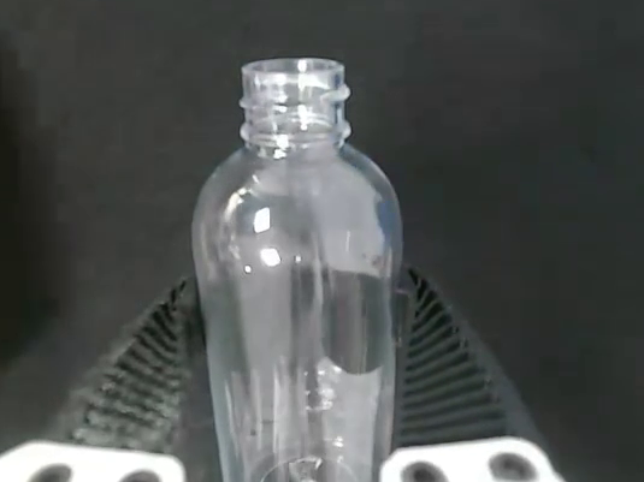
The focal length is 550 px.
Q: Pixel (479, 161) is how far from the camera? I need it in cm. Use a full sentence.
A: Relative to the camera, pixel (479, 161) sits at a depth of 21.4cm.
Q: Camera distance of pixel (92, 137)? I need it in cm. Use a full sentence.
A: Seen from the camera, pixel (92, 137) lies at a depth of 20.7cm.
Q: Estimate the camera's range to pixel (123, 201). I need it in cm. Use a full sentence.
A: The distance between the lens and pixel (123, 201) is 20.8cm.
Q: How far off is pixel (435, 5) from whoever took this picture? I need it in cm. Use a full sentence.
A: The camera is separated from pixel (435, 5) by 21.6cm.
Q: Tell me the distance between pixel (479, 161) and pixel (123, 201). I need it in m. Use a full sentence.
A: As the crow flies, pixel (479, 161) to pixel (123, 201) is 0.138m.
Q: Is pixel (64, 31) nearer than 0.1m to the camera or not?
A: Nope
